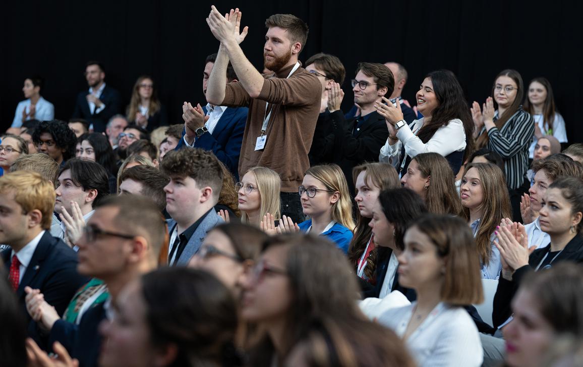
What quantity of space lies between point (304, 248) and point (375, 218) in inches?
101

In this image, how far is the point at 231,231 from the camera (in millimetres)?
4518

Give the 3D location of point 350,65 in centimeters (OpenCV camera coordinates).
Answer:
(64, -128, 1531)

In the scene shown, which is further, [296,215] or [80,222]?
[296,215]

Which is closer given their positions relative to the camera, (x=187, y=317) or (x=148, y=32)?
(x=187, y=317)

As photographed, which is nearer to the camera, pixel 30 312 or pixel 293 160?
pixel 30 312

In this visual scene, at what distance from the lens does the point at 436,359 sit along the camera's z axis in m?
4.45

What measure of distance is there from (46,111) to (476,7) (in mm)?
7224

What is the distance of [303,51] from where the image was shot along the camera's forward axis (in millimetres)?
15937

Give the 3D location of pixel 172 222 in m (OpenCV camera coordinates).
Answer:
(-0.62, 0.21, 7.44)

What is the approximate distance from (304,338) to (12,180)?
10.9ft

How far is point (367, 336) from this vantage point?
325 centimetres

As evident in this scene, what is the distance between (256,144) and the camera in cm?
845

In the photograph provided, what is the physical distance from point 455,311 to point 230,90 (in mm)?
3895

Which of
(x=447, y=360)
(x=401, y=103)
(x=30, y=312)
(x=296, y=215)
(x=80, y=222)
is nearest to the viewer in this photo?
(x=447, y=360)

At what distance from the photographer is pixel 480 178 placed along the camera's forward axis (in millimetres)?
8037

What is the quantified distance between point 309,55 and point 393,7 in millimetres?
1401

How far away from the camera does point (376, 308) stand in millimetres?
5317

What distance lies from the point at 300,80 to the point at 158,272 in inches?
186

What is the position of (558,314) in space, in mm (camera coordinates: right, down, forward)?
(649, 319, 3441)

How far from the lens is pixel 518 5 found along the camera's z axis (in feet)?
44.0

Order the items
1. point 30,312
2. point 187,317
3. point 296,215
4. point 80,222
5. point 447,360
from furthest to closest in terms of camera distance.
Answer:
1. point 296,215
2. point 80,222
3. point 30,312
4. point 447,360
5. point 187,317

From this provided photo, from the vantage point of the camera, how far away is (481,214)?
8.04 m
